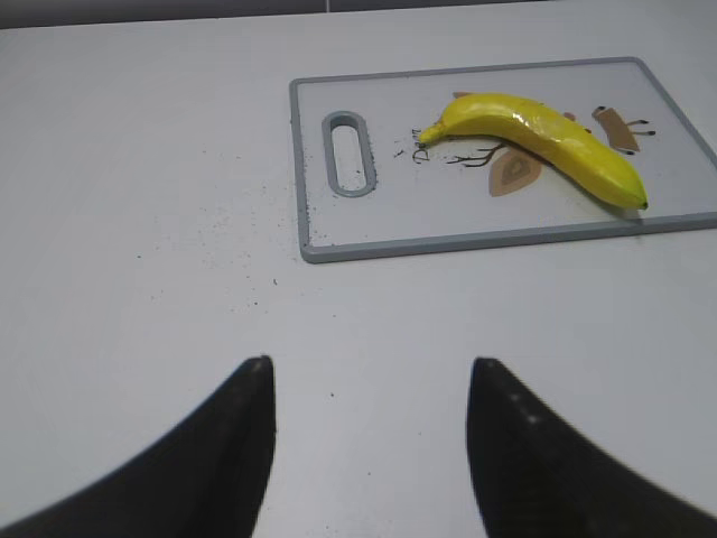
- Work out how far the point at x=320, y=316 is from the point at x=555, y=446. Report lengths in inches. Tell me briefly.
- The distance separating the point at x=320, y=316 and the point at x=555, y=446 is roughly 12.2 inches.
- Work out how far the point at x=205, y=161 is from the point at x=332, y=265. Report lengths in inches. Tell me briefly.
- The distance separating the point at x=205, y=161 and the point at x=332, y=265 is roughly 6.4 inches.
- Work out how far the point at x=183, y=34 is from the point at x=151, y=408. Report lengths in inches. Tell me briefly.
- The distance separating the point at x=183, y=34 and the point at x=151, y=408 is roughly 17.6 inches.
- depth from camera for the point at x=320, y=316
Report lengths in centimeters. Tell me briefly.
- In camera coordinates, the point at x=320, y=316 has a depth of 38.6 centimeters.
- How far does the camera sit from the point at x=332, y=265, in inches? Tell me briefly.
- Seen from the camera, the point at x=332, y=265 lies at a depth of 16.4 inches.
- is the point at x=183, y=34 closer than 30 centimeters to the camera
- No
